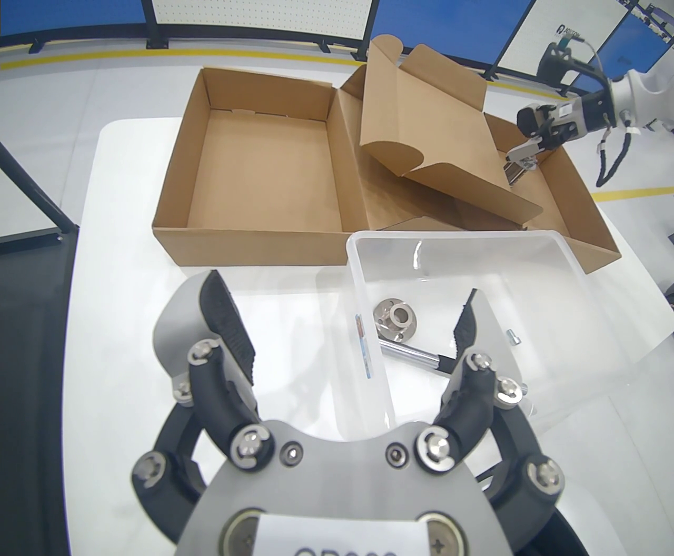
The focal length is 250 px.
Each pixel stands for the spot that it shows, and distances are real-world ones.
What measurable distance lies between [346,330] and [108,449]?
10.34 inches

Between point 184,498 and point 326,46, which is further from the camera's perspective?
point 326,46

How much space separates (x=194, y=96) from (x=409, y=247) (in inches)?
14.61

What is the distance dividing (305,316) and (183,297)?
21.9 centimetres

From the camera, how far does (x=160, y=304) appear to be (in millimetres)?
281

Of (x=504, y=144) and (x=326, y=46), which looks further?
(x=326, y=46)

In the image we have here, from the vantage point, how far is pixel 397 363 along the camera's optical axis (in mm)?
305

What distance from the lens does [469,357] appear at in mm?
84

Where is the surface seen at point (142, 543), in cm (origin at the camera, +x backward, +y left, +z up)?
(-19.3, 16.4, -22.8)

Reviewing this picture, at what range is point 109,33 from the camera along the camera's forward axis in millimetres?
1337

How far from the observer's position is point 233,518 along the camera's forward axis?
0.173ft

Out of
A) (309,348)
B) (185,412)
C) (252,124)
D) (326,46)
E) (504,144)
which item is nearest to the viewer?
(185,412)

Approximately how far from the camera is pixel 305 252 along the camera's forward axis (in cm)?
30.5

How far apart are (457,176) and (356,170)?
0.125 m

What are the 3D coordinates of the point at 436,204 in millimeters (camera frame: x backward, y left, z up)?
(-359, -152, 110)

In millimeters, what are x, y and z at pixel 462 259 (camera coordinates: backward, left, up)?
(-340, -179, 28)

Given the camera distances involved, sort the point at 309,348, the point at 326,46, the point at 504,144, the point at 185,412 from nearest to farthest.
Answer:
the point at 185,412 < the point at 309,348 < the point at 504,144 < the point at 326,46

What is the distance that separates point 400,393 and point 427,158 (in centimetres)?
31.7

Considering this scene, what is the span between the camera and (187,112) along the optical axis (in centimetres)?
32.6

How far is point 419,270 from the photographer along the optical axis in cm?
34.2

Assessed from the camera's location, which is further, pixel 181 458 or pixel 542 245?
pixel 542 245

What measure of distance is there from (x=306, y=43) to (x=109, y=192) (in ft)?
6.799

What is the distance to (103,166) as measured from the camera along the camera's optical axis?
0.338m
